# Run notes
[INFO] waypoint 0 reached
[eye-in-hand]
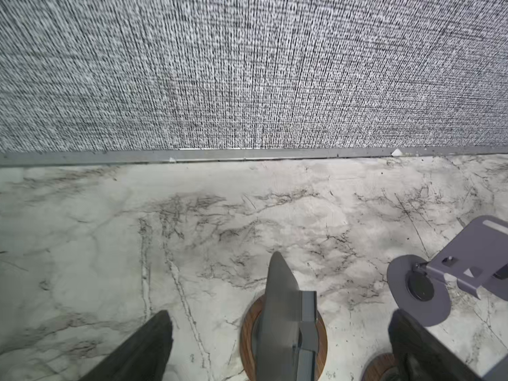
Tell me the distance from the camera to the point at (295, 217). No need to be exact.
32 cm
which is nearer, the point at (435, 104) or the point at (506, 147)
The point at (435, 104)
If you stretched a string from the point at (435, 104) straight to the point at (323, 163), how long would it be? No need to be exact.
24 cm
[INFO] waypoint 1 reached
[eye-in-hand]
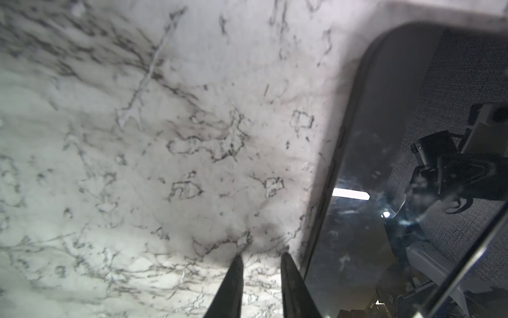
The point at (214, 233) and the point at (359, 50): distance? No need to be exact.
9 cm
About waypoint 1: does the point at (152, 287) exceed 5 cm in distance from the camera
Yes
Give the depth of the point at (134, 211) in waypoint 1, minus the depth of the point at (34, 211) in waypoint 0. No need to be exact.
-22 cm
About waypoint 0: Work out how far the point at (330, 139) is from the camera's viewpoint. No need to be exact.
41 cm
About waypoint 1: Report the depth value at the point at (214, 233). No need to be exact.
9 cm
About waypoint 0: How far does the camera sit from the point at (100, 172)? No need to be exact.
33 cm
